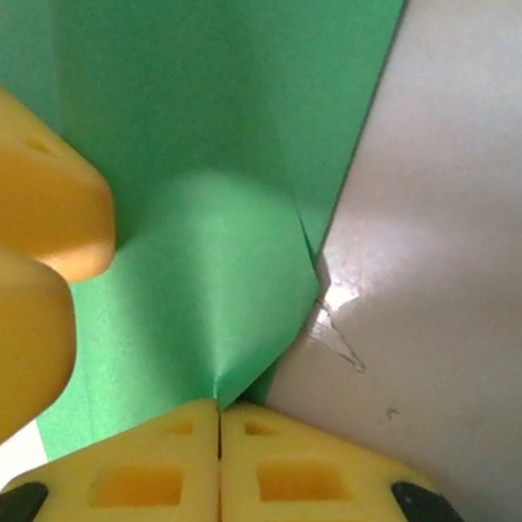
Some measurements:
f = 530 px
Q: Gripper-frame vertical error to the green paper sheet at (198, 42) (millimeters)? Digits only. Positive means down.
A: -63
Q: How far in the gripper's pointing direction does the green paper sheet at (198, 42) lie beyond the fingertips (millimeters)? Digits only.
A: 17
